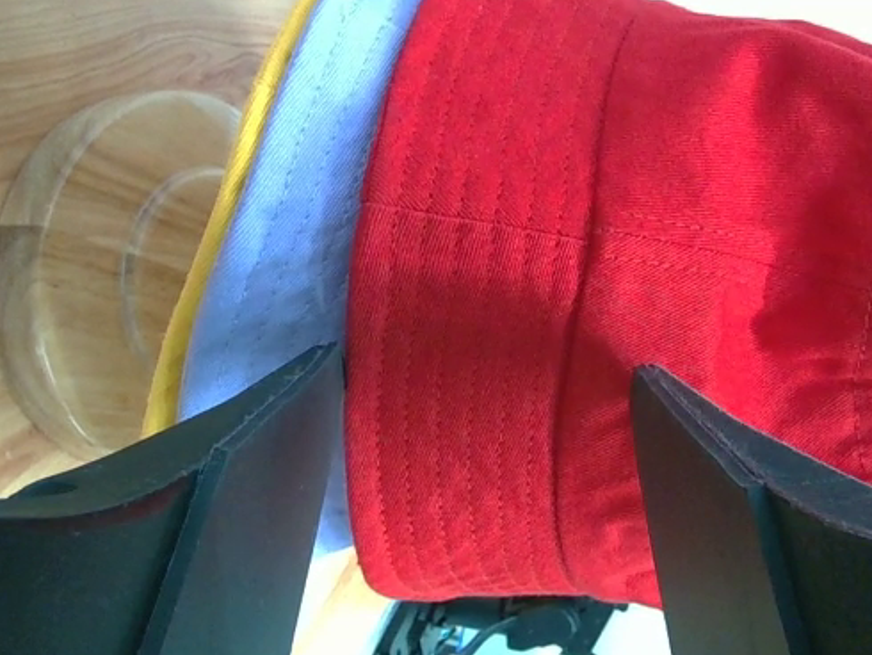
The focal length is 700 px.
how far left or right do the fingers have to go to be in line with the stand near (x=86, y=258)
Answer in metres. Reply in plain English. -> Measured sideways from the fingers, the position of the stand is 0.134 m left.
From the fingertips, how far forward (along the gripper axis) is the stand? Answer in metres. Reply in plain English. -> Ignoring sideways offset, the stand is ahead of the fingertips along the gripper's pointing direction by 0.068 m.
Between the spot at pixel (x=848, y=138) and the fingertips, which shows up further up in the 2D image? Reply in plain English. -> The spot at pixel (x=848, y=138) is further up in the 2D image.
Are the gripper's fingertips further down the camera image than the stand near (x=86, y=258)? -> Yes.
